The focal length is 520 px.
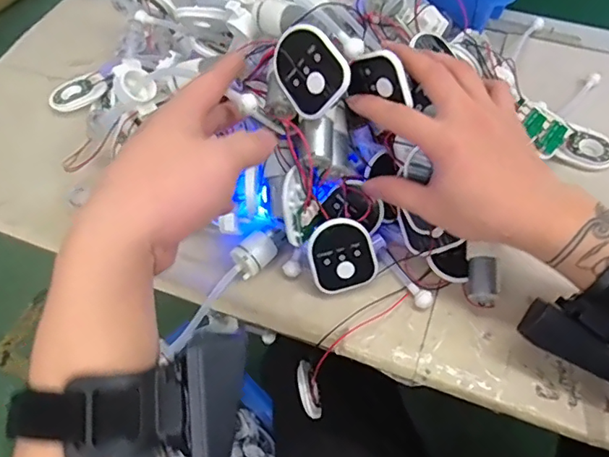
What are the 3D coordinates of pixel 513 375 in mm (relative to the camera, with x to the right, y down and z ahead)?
(152, 107, 369)

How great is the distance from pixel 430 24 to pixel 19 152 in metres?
0.405

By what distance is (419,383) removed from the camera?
0.371 meters

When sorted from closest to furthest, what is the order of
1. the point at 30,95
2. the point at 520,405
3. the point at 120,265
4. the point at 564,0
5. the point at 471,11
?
the point at 120,265, the point at 520,405, the point at 471,11, the point at 30,95, the point at 564,0

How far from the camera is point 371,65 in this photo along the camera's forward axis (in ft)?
1.188

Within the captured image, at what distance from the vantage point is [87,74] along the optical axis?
0.553 meters

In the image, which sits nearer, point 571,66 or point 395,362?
point 395,362

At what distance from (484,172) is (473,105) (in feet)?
0.155

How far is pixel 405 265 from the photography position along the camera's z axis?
0.415 meters

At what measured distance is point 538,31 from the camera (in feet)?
1.895

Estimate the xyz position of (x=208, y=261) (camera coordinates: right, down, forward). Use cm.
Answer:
(-7.9, 2.7, 42.7)

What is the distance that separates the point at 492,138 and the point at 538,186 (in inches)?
1.67

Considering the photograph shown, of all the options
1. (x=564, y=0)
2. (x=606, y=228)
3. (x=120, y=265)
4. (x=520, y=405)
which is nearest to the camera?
(x=120, y=265)

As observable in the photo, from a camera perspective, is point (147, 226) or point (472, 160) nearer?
point (147, 226)

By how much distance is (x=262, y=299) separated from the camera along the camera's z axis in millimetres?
405

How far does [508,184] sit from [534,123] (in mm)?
146

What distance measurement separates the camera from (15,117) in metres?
0.538

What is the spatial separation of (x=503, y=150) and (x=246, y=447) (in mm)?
862

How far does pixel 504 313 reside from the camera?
1.295 feet

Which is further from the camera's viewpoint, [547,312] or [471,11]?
[471,11]

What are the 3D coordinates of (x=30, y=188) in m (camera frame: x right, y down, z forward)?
(-0.248, -0.036, 0.473)

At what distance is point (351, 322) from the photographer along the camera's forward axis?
0.395 meters

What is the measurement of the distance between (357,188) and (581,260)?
0.166 metres
